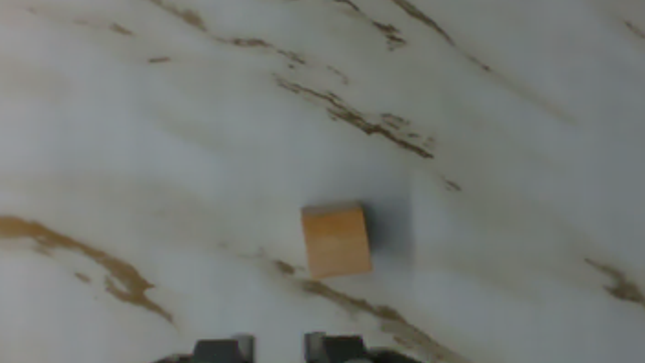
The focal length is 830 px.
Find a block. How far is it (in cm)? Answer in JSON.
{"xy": [332, 224], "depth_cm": 38.7}
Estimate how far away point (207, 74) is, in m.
0.413
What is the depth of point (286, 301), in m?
0.417
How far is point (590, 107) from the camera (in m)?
0.411
